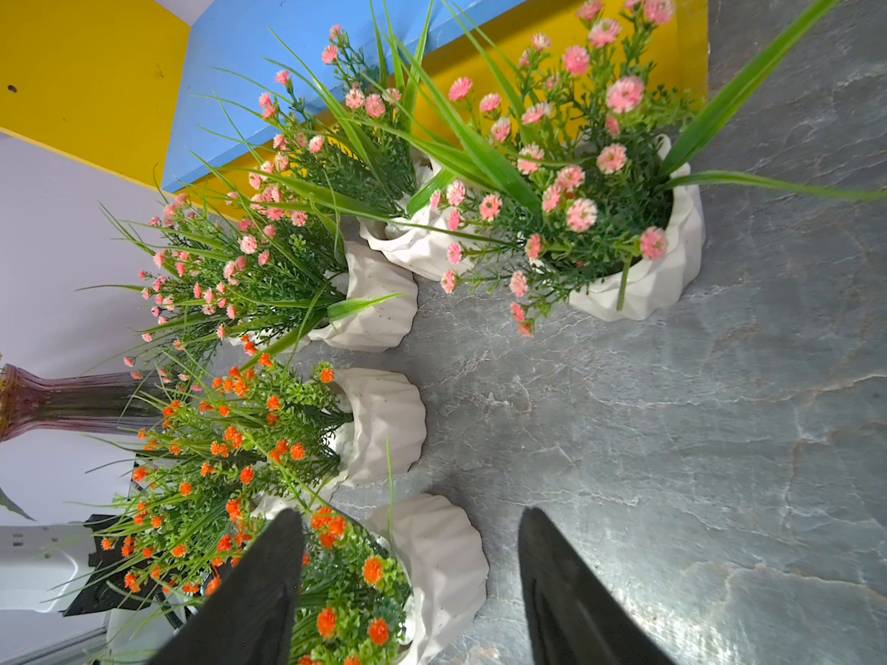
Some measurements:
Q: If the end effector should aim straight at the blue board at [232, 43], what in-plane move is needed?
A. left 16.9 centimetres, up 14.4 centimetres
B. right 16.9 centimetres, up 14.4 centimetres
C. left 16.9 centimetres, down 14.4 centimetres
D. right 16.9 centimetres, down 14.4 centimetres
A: A
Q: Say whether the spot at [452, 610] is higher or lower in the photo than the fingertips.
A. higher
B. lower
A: B
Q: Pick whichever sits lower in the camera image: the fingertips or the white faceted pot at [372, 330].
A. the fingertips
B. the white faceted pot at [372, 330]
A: A
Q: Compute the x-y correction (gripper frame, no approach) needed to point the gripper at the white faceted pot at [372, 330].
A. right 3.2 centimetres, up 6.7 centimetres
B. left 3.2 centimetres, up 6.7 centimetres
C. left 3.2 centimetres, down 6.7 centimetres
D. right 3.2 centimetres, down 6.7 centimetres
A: C
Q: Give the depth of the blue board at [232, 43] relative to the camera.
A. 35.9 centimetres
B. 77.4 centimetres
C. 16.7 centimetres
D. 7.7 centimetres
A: A
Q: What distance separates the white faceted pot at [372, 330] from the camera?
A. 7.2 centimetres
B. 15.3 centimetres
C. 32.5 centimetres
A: C
